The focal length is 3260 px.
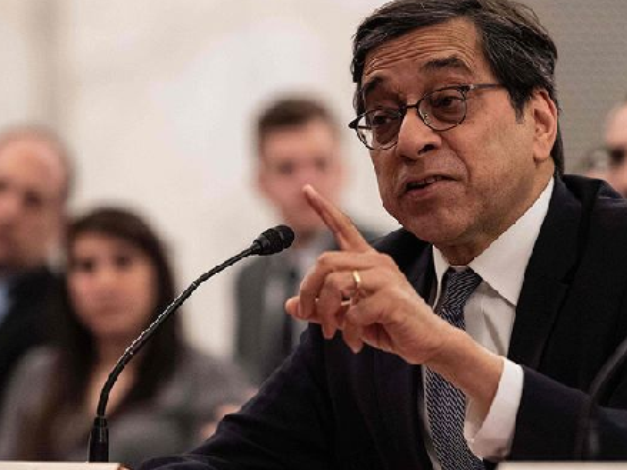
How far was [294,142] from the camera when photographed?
32.9 feet

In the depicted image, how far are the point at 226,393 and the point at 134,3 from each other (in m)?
4.26

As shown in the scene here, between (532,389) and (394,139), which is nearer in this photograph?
(532,389)

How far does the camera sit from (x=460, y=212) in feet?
15.4

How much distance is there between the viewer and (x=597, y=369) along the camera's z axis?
438 centimetres

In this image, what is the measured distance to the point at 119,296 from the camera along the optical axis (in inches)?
353

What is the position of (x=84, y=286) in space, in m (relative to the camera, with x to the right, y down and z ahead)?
(-0.63, 0.14, 9.04)

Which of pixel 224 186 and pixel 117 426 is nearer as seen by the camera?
pixel 117 426

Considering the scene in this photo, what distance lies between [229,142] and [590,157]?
11.8 ft

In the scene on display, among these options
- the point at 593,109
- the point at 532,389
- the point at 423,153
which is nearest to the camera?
the point at 532,389

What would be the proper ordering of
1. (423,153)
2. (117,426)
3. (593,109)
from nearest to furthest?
(423,153)
(117,426)
(593,109)

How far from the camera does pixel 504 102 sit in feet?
15.7

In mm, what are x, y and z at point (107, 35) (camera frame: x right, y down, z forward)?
(-797, -775, 12648)

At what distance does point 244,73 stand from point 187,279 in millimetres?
831

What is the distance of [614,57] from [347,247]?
8579 millimetres

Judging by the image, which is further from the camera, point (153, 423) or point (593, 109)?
point (593, 109)

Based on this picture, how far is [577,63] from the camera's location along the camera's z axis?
41.1 feet

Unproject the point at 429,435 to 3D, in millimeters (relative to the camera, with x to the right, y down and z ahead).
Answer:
(169, 293, 4775)

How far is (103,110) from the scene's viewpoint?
12678 millimetres

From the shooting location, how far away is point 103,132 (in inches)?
499

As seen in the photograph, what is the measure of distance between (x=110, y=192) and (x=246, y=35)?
2.62 feet

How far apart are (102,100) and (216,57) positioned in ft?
1.59

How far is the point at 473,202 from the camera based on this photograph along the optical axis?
4.70 metres
